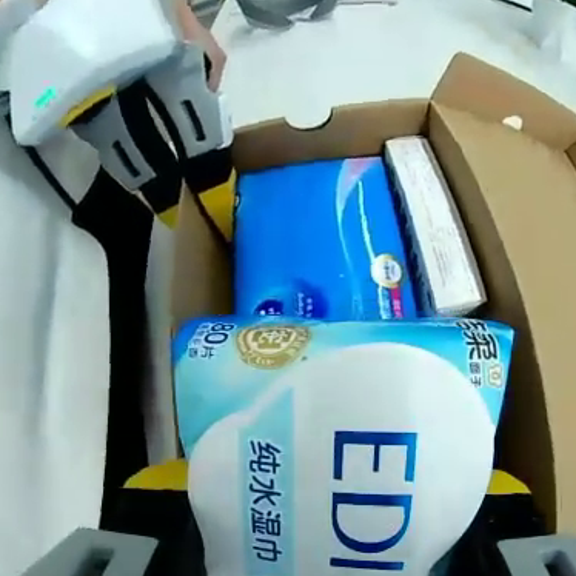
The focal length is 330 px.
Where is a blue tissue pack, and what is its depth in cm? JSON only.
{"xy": [318, 244], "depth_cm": 16.9}
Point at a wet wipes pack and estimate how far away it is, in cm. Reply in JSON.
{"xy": [339, 438], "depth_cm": 6.8}
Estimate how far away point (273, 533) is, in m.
0.066
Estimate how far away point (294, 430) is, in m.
0.070
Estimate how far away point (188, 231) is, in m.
0.161
